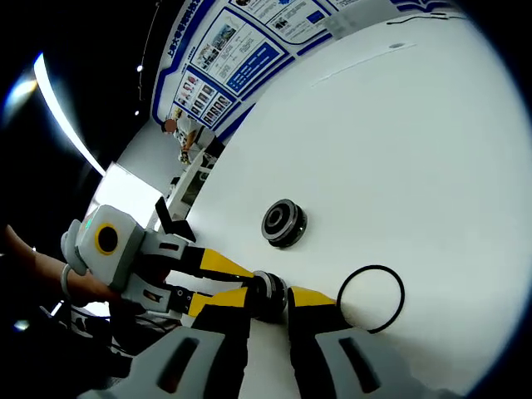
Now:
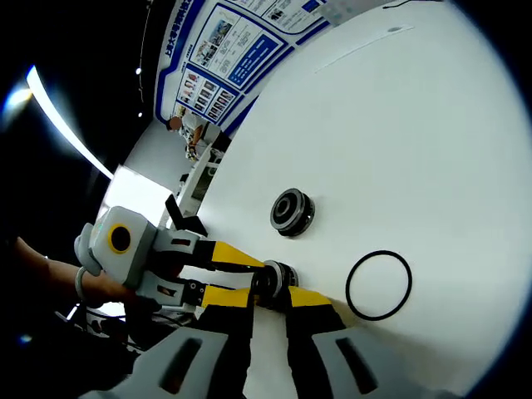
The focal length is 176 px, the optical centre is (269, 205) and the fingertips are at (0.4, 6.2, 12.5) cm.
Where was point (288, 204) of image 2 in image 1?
[280, 215]
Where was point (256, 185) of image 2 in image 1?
[247, 194]
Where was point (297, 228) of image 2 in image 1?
[288, 239]
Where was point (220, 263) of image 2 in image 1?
[208, 271]
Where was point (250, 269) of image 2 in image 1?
[239, 279]
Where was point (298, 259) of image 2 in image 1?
[288, 270]
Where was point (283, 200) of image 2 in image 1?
[276, 210]
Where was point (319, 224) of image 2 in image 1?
[311, 235]
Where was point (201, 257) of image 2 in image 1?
[189, 263]
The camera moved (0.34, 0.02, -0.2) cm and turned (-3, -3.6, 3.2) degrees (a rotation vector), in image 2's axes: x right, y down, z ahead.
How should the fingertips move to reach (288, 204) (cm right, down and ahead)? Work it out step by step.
In image 1: (280, 215)
Lens distortion: small
With the camera's turn undone = (280, 215) rotated by (3, 3.6, -3.2) degrees = (291, 205)
Disparity in x = 291 - 288 = 3 px, too small to triangulate
Depth by eye ≈ 15.6 cm
Right of the camera = (x - centre x) × depth / focal length = (288 - 269) × 15.6 / 176 = 1.7 cm
Down from the camera = (y - centre y) × depth / focal length = (204 - 205) × 15.6 / 176 = -0.1 cm
Offset = (right, down, depth) - fingertips = (1.7, -0.1, 15.6) - (0.4, 6.2, 12.5) = (1.3, -6.3, 3.1) cm
Would the fingertips close on that exact spot? no
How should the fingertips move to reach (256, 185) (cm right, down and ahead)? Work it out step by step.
In image 1: (247, 194)
Lens distortion: small
With the camera's turn undone = (247, 194) rotated by (3, 3.6, -3.2) degrees = (257, 186)
Disparity in x = 257 - 256 = 1 px, too small to triangulate
Depth by eye ≈ 28.5 cm
Right of the camera = (x - centre x) × depth / focal length = (256 - 269) × 28.5 / 176 = -2.1 cm
Down from the camera = (y - centre y) × depth / focal length = (185 - 205) × 28.5 / 176 = -3.2 cm
Offset = (right, down, depth) - fingertips = (-2.1, -3.2, 28.5) - (0.4, 6.2, 12.5) = (-2.5, -9.4, 16.0) cm
Would the fingertips close on that exact spot? no
